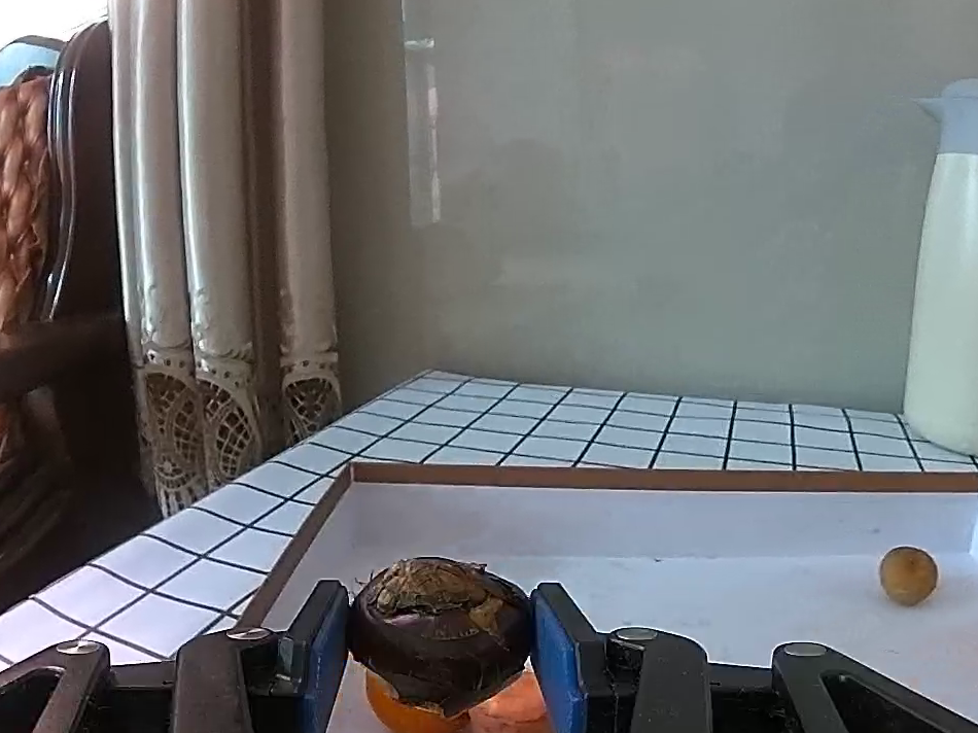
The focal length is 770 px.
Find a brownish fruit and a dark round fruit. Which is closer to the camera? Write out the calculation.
Brownish fruit: pixel (907, 570), depth ≈ 28.5 cm
Dark round fruit: pixel (444, 631), depth ≈ 13.5 cm
Depths: 13.5 < 28.5
Closer to the camera: dark round fruit
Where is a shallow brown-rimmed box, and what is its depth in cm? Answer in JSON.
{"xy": [741, 561], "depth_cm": 34.3}
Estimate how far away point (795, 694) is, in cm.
8.3
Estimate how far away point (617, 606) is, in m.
0.316
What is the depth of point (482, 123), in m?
0.663
